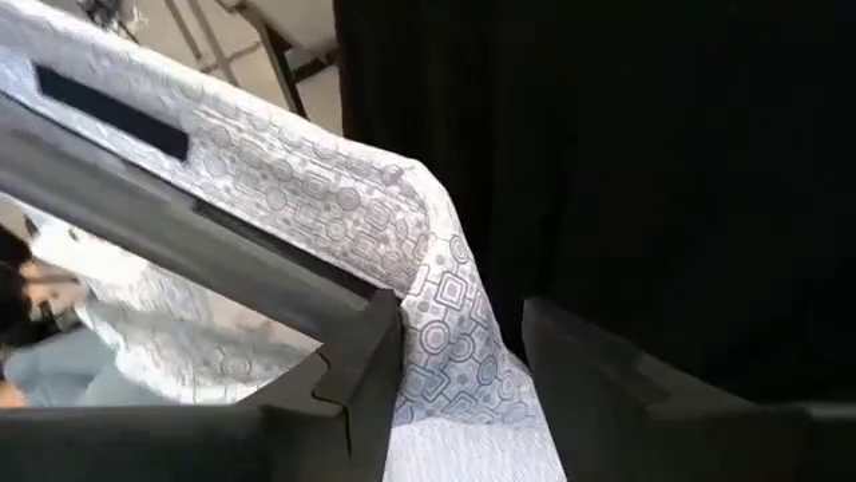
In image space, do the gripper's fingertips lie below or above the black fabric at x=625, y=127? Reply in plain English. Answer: The gripper's fingertips appear below the black fabric at x=625, y=127 in the picture.
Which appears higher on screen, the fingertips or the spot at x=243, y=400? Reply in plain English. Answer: In the picture, the fingertips appear higher than the spot at x=243, y=400.
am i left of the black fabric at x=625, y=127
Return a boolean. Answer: true
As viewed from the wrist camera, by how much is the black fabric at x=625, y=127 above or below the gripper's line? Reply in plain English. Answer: Moving 2.8 cm up aligns it.
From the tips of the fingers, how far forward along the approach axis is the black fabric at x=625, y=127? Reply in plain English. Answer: About 17.4 cm along the axis.
